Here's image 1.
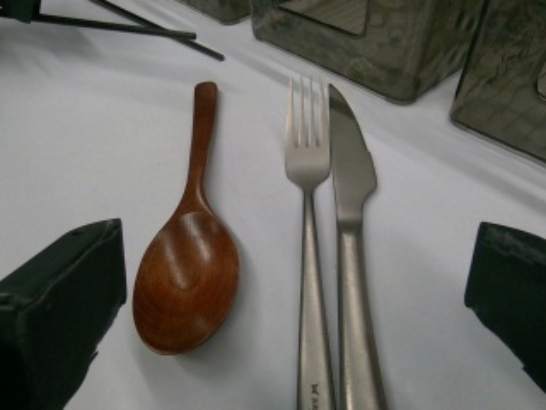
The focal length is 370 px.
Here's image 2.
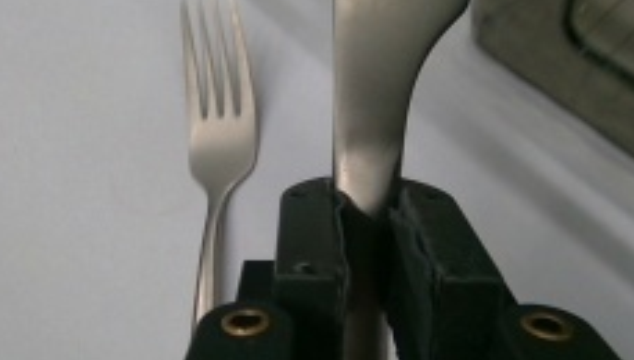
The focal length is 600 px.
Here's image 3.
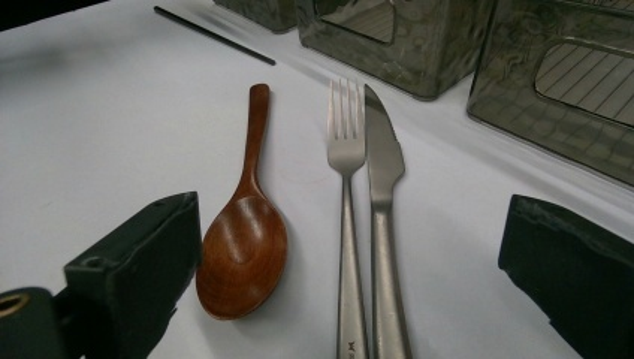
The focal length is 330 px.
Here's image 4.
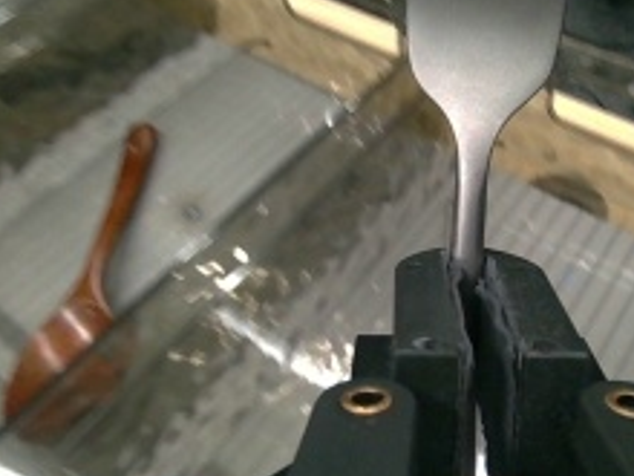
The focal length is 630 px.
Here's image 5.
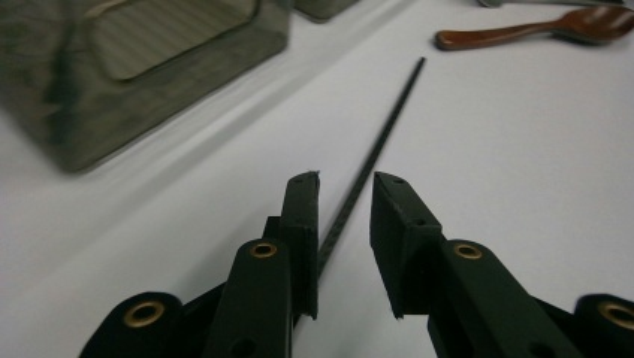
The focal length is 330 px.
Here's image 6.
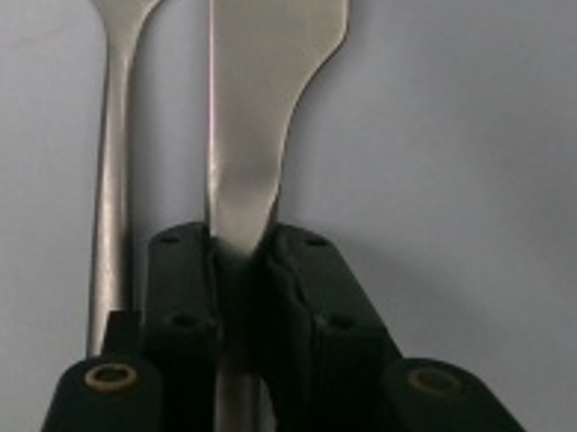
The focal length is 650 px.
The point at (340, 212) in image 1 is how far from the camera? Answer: ~171 mm
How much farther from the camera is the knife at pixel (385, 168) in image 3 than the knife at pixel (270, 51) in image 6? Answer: 103 mm
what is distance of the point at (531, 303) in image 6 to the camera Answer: ~112 mm
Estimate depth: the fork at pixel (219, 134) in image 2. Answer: ~198 mm
